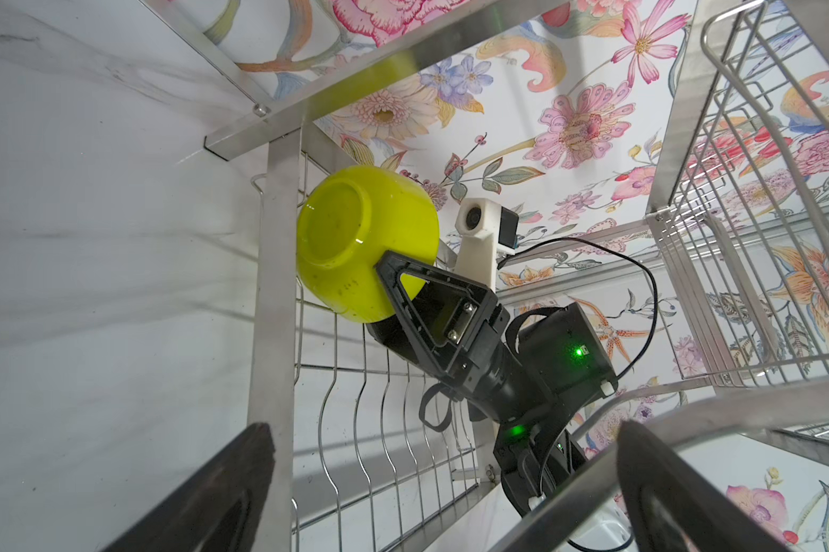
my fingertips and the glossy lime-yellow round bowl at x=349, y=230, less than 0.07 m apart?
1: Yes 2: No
2
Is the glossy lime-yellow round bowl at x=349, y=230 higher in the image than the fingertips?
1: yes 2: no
1
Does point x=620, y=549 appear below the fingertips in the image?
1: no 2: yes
2
